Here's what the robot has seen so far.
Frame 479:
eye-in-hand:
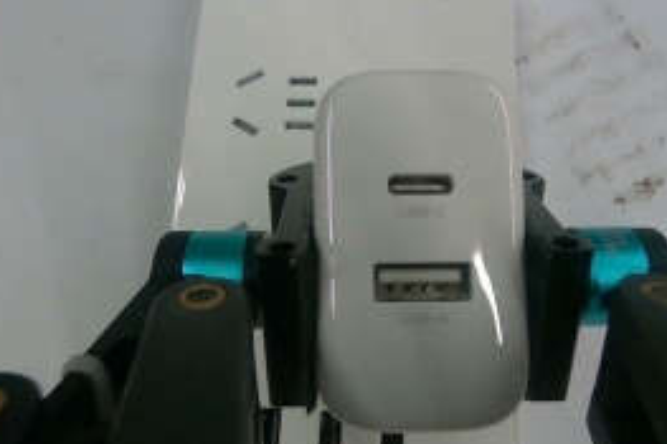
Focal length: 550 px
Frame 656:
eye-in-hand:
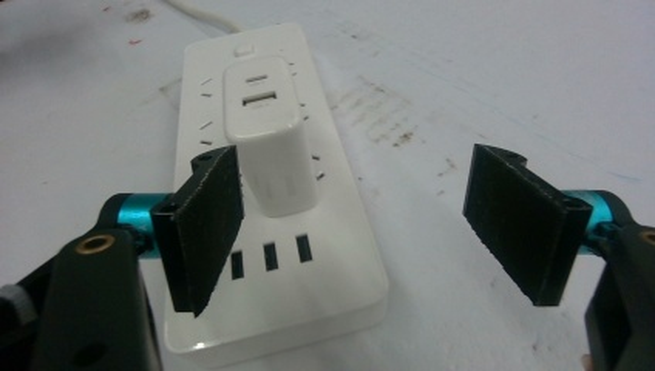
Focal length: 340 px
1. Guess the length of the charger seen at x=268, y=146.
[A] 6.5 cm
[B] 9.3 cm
A
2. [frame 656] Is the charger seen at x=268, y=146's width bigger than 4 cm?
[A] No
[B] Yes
A
